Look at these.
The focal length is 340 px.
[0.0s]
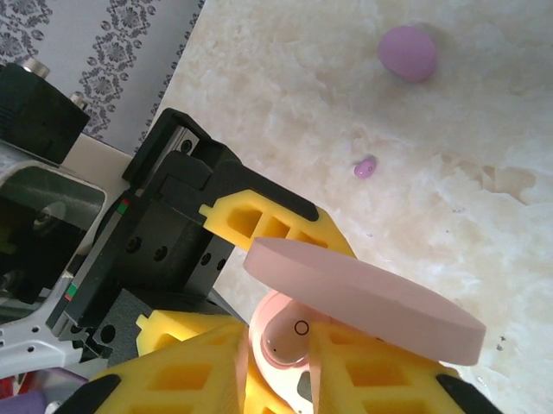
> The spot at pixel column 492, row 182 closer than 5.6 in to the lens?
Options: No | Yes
No
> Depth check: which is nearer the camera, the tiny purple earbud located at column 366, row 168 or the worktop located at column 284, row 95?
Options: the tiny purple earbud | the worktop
the tiny purple earbud
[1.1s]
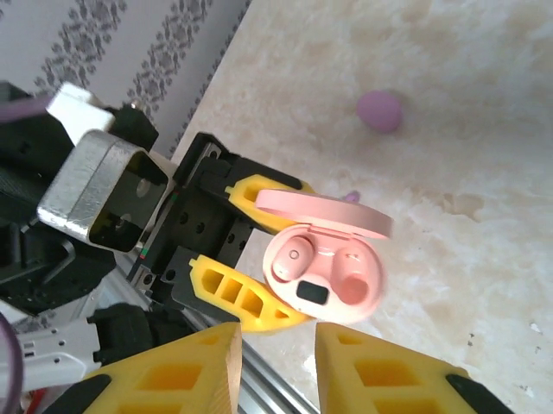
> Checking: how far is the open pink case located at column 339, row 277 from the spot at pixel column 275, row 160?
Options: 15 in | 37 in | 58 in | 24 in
15 in
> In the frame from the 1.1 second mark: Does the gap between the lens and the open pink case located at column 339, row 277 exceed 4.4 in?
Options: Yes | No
Yes
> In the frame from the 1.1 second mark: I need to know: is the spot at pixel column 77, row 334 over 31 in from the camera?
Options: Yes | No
No
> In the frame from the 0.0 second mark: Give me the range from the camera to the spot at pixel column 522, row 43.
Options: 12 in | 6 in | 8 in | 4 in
12 in
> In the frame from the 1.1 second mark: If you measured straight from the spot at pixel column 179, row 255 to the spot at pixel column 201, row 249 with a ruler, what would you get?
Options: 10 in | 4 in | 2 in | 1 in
1 in
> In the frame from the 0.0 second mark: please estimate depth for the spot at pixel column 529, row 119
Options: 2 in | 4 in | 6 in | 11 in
11 in
